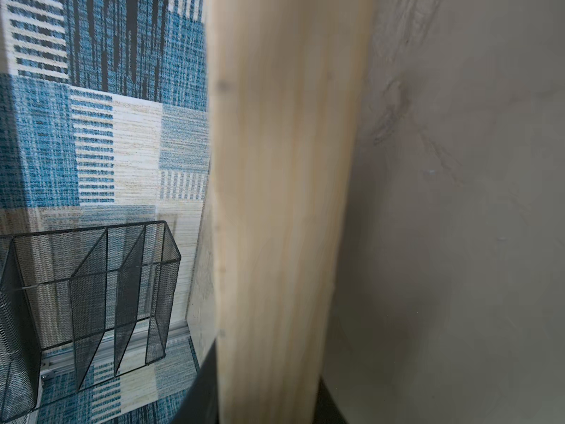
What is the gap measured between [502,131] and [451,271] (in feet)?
0.274

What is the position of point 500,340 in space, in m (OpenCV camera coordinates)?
(0.125, 0.069, 0.154)

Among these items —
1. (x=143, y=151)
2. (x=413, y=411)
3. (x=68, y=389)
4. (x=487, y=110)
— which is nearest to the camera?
(x=487, y=110)

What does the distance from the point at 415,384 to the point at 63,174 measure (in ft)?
1.907

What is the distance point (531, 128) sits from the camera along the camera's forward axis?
140mm

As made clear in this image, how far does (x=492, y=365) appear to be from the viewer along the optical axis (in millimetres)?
157

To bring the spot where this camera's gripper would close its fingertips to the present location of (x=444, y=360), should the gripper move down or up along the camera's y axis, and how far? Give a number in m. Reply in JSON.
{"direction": "down", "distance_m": 0.045}

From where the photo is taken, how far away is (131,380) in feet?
1.994

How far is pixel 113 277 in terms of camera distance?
1.732 feet

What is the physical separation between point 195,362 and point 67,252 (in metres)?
0.457

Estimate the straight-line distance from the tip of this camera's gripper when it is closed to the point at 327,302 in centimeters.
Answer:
5.6

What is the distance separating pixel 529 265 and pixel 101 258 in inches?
25.50

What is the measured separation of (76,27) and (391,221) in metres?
0.500

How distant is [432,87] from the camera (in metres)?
0.175

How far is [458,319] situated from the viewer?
0.169 m

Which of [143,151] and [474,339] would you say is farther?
[143,151]

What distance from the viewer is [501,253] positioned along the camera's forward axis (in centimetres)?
15.2

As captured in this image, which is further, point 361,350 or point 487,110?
point 361,350

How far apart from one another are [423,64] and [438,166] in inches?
2.74

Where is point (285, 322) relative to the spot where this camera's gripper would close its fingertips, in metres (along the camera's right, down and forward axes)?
(0.011, -0.026, -0.043)

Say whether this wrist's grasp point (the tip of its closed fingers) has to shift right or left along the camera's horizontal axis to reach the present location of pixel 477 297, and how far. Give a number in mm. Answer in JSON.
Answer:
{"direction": "right", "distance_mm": 130}

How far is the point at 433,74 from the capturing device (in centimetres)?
17.3

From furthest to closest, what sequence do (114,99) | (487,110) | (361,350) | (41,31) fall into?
(114,99) → (41,31) → (361,350) → (487,110)

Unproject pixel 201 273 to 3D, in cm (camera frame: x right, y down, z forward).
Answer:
(-21.1, 14.6, 59.2)

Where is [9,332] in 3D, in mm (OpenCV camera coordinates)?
(-514, 213, 398)

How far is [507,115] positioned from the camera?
0.147m

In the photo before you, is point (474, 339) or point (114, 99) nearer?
point (474, 339)
